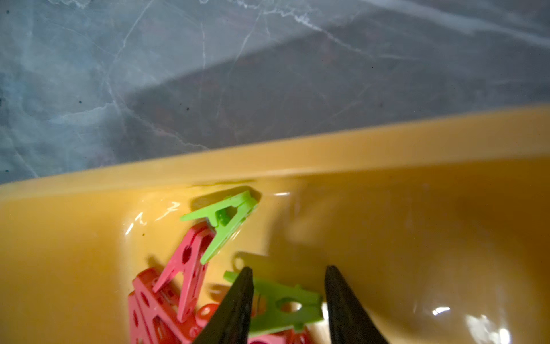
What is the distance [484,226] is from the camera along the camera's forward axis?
0.249 feet

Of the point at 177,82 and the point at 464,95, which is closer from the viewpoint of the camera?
the point at 464,95

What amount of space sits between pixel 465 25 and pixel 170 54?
156 mm

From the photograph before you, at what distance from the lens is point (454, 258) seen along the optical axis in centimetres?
7.9

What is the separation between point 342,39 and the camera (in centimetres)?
9.2

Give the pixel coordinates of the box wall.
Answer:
(387, 155)

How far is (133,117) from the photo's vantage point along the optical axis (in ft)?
0.460

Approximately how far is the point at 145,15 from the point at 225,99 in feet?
0.284

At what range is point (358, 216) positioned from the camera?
0.091 m

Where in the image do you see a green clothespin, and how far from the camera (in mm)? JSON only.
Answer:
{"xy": [286, 307], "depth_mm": 100}

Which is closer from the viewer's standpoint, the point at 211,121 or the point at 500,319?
the point at 500,319

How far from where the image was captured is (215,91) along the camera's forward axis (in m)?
0.116

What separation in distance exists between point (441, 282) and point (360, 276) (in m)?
0.032

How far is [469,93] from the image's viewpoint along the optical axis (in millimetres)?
78

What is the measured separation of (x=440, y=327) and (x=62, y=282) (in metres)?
0.193

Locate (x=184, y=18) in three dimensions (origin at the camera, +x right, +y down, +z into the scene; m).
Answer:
(-0.062, -0.088, 0.122)

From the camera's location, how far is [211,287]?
0.120 metres

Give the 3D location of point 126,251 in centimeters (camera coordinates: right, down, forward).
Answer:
(-11.3, 5.7, 13.9)

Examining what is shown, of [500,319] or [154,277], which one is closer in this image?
[500,319]
